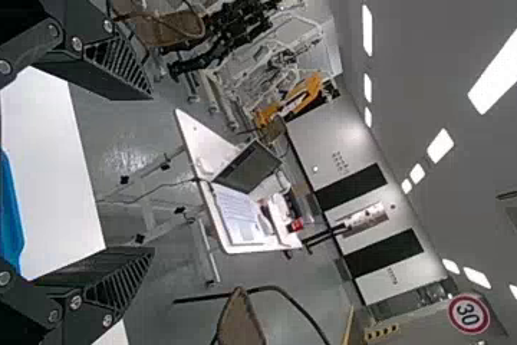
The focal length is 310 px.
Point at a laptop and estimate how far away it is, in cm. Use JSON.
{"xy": [249, 166], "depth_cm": 125.2}
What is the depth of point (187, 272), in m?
2.03
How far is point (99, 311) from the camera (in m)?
0.13
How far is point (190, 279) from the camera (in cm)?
202.2
